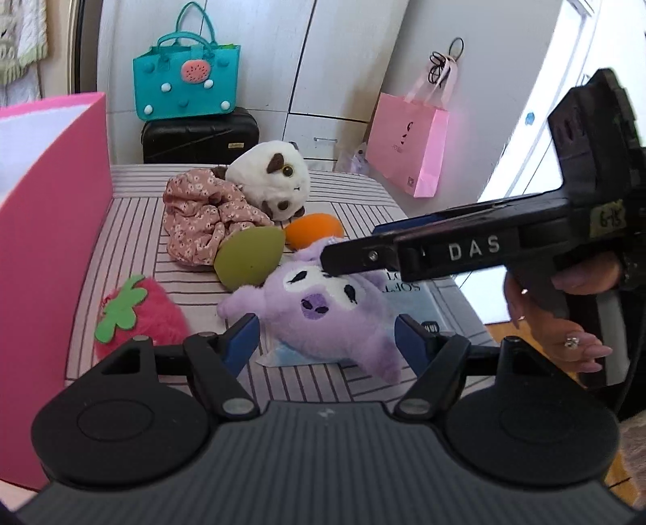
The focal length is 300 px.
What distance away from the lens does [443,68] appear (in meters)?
0.703

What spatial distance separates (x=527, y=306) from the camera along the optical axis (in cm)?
14.4

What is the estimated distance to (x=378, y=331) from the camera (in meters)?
0.158

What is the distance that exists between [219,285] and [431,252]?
161mm

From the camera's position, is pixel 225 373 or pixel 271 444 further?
pixel 225 373

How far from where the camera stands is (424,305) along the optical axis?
0.224m

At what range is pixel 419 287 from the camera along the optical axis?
0.788 feet

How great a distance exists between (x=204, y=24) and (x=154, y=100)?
0.306 meters

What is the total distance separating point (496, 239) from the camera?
0.110 meters

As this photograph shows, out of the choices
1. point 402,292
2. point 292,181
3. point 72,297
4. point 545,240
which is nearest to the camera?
point 545,240

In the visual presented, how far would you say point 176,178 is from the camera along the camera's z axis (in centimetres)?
21.9

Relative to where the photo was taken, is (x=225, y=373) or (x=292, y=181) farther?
(x=292, y=181)

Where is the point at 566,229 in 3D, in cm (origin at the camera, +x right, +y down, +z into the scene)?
(10.1, -0.8, 9.6)

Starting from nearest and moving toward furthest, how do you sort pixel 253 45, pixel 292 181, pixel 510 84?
pixel 292 181 < pixel 510 84 < pixel 253 45

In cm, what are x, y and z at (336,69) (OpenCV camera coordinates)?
(4.3, -65.5, 96.3)

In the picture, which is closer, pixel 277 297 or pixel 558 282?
pixel 558 282

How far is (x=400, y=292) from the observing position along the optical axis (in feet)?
0.757

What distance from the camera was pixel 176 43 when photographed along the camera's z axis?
68.7 cm

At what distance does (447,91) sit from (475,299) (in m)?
0.725

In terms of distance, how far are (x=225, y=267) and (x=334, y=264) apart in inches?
3.23

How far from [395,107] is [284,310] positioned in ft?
2.916

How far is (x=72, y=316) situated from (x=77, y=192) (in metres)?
0.090

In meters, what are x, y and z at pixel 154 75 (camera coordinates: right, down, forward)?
(-0.453, -0.462, 0.609)
